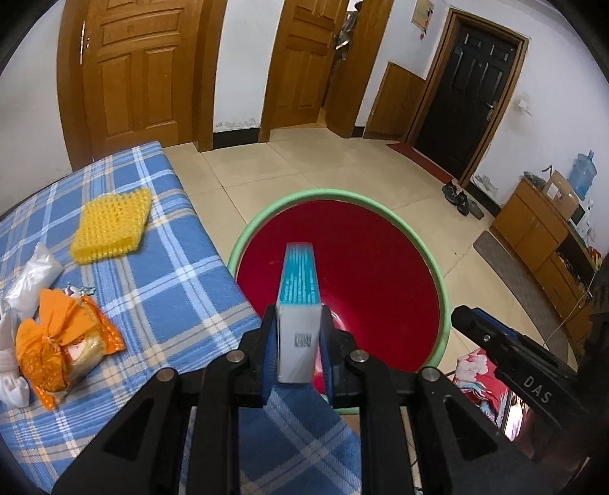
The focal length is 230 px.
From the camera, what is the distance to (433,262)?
24.9 centimetres

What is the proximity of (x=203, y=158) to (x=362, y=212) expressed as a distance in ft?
4.441

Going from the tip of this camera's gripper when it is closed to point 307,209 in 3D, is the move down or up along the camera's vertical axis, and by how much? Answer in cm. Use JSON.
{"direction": "up", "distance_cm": 8.7}

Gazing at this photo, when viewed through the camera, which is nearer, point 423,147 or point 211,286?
point 211,286

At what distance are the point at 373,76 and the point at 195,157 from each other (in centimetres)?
166.5

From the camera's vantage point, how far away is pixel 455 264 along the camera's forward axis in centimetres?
110.9

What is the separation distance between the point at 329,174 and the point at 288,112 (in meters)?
0.880

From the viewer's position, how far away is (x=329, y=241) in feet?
1.108

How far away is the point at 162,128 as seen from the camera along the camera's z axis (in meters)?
1.224

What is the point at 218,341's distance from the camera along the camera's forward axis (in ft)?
0.442

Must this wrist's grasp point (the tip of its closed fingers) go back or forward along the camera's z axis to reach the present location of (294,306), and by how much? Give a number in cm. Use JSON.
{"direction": "back", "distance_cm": 2.3}

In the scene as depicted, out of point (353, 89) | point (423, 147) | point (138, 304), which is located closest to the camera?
point (138, 304)

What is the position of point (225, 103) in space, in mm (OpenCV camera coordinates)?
(-481, -935, 1199)

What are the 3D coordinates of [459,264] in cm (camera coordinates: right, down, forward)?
(90.1, 6.7, 111.9)

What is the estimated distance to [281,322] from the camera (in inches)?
4.23

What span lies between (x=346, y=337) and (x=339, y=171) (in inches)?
61.11

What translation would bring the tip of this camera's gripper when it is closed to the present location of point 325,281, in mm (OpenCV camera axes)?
(43, 18, 288)

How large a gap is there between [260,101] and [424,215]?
1.328 metres

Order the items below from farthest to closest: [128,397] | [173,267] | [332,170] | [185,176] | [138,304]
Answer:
[332,170] → [185,176] → [173,267] → [138,304] → [128,397]

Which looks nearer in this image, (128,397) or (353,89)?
(128,397)

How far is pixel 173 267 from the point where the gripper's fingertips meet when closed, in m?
0.105

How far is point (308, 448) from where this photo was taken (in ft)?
0.330

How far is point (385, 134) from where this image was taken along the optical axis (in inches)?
89.20

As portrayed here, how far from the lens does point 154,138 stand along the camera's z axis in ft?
4.064

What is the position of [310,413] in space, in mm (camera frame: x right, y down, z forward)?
(5, 96, 116)

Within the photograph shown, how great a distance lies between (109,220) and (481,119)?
2.886 metres

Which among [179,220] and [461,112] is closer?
[179,220]
